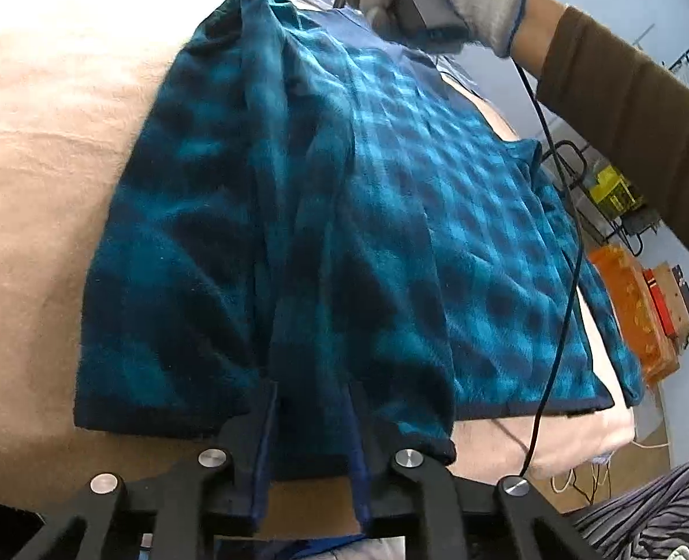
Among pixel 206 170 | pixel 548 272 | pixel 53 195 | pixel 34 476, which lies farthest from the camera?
pixel 548 272

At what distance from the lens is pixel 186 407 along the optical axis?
0.110 metres

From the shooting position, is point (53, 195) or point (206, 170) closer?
point (53, 195)

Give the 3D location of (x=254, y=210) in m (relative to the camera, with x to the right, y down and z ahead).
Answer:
(-0.043, -0.034, 0.165)

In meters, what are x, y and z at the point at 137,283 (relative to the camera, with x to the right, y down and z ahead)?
(-0.076, 0.000, 0.115)

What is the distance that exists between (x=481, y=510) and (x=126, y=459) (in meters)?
0.114

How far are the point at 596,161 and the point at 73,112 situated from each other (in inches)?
108.38

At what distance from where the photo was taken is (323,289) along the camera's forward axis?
15.4 cm

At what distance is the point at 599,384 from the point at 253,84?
42.1 cm

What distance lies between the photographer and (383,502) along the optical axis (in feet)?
0.217

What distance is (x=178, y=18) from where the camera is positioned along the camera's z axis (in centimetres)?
27.2

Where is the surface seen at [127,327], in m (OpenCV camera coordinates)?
(-0.075, 0.016, 0.106)

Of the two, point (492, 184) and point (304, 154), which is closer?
point (304, 154)

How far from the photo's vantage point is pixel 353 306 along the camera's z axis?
16.5 centimetres

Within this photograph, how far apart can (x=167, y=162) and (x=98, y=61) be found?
14.3 centimetres

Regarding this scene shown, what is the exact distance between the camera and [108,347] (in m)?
0.099

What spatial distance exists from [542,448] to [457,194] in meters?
0.234

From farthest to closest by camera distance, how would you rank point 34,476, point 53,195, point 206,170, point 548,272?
point 548,272
point 206,170
point 53,195
point 34,476

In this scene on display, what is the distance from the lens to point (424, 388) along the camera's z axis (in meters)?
0.162

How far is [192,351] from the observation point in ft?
0.393

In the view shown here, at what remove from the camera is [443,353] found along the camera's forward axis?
0.172m

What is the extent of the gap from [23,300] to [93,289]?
3.8cm

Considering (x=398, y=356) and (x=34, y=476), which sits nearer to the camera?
(x=34, y=476)
